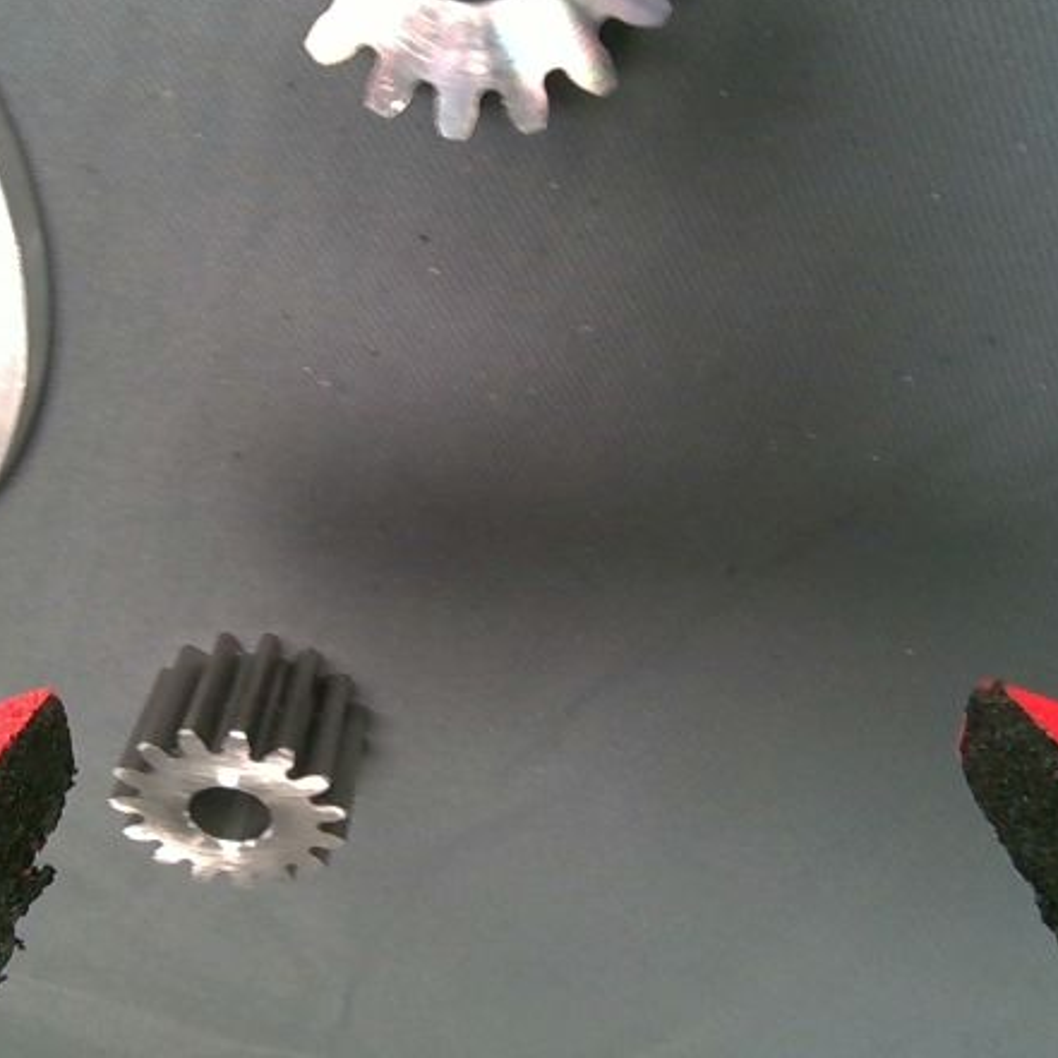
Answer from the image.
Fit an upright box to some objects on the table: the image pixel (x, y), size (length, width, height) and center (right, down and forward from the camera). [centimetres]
- small metal gear: [238, 766]; [3.9, 3.8, 2.4]; [-5.2, 4.1, 16.6] cm

